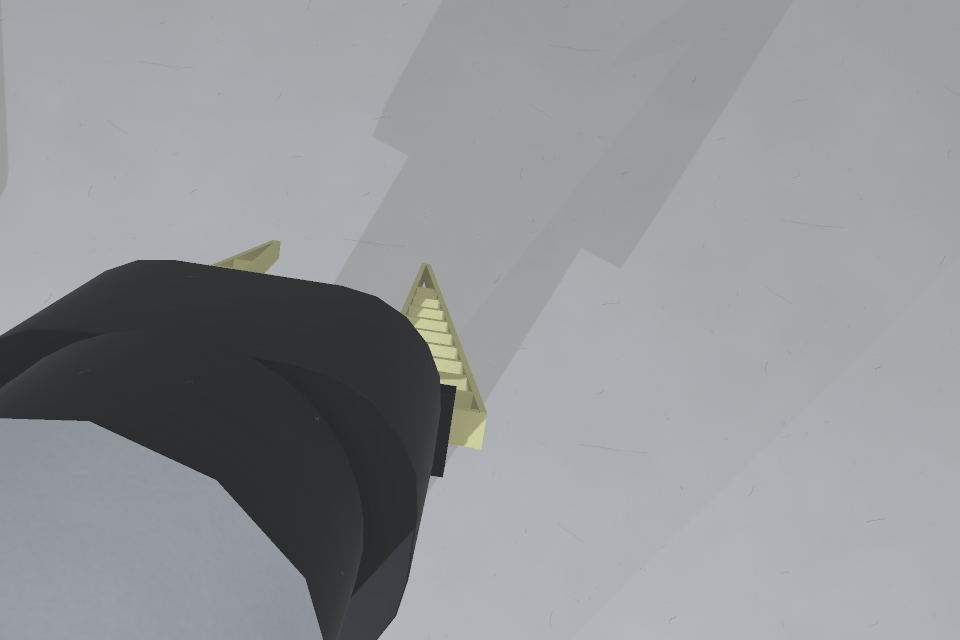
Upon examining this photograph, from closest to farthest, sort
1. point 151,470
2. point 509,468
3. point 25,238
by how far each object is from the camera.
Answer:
point 151,470 → point 509,468 → point 25,238

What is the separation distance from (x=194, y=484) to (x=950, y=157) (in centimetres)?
53.8

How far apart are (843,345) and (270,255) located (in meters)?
0.32

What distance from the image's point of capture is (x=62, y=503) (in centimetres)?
10.2

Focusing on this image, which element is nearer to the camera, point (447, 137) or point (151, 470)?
point (151, 470)

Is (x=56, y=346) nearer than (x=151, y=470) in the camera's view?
No

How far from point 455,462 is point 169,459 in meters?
0.39

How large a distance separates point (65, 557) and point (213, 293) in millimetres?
99

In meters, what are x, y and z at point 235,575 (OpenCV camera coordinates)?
(-0.026, 0.027, 0.110)

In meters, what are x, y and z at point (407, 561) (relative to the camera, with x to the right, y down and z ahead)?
(-0.012, 0.040, 0.171)

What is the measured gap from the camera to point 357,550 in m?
0.16

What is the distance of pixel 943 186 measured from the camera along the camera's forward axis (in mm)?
552

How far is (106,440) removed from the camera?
116mm

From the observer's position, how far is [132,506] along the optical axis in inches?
4.21

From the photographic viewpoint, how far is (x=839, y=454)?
1.643 feet

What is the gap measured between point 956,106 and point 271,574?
1.823ft

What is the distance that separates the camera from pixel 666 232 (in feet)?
1.78

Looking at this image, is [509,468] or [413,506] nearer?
[413,506]

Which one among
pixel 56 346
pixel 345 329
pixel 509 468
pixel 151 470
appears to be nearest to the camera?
pixel 151 470

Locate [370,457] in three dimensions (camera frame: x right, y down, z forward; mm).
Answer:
(-18, 22, 166)

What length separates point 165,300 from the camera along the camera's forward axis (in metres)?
0.18

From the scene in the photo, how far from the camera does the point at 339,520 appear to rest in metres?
0.15

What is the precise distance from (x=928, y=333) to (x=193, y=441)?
1.552 feet
